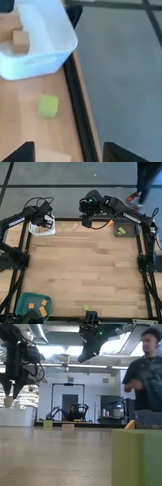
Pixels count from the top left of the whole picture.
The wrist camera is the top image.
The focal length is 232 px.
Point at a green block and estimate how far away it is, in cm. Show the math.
Pixel: (48, 105)
Opposite edges: (47, 118), (49, 94)
Size in pixels = √((49 - 47)² + (118 - 94)²) = 24 px
True size ≈ 4.1 cm
Distance from the camera = focal length · true size / size in pixels = 232 · 4.1 / 24 = 39.6 cm
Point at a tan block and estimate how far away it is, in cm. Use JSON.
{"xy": [54, 160], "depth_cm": 38.7}
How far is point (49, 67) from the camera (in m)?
0.426
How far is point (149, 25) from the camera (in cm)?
176.9
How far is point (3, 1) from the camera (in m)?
0.258
